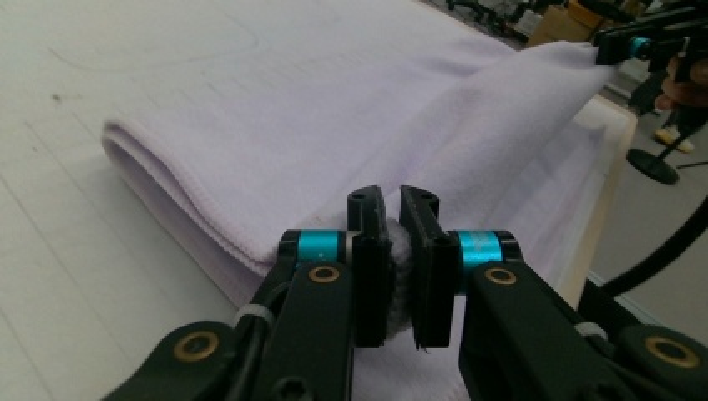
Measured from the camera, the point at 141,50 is 247 mm away.
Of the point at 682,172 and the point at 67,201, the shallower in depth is the point at 67,201.
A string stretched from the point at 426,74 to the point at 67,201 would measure 296 mm.
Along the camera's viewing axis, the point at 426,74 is 344 mm out.
